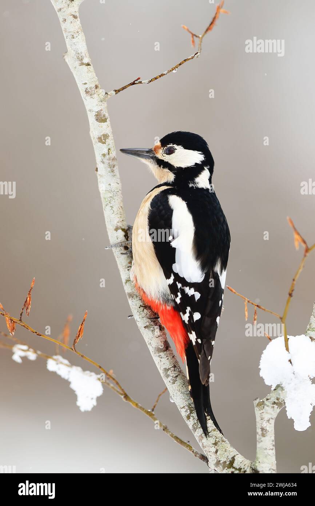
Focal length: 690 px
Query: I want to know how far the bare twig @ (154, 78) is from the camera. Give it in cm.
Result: Approx. 47.1 cm
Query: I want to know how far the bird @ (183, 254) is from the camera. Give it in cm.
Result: Approx. 53.3 cm
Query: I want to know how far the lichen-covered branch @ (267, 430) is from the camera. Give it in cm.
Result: Approx. 41.3 cm
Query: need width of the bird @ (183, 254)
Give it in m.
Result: Approx. 0.076 m
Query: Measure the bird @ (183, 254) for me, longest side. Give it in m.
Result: Approx. 0.237 m
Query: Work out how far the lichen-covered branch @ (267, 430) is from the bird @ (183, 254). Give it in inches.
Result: Approx. 6.5 in
